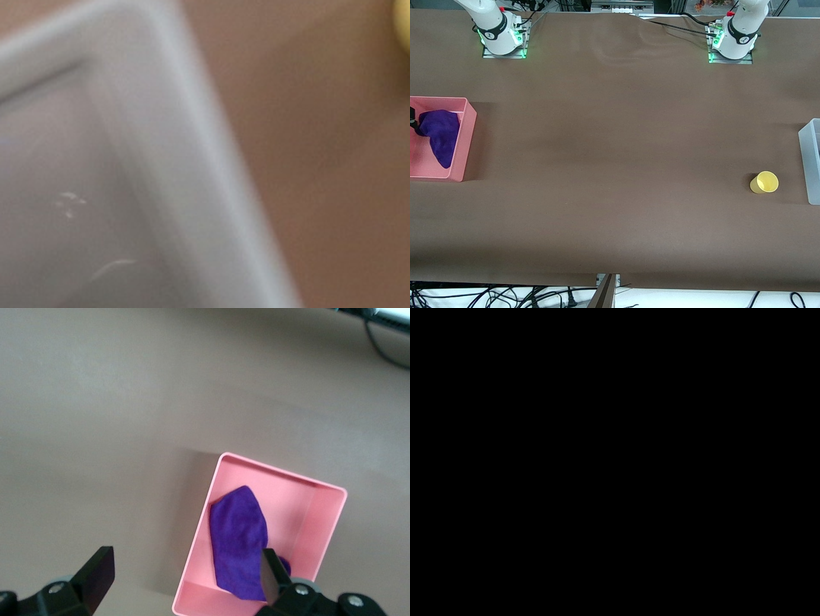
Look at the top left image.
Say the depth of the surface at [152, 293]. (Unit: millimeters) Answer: 306 mm.
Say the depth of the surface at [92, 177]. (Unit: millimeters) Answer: 291 mm.
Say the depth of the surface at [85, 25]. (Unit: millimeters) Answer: 286 mm.
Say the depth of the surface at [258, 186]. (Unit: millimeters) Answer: 323 mm.
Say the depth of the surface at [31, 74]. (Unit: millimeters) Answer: 278 mm.
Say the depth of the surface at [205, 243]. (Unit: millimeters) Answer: 313 mm.
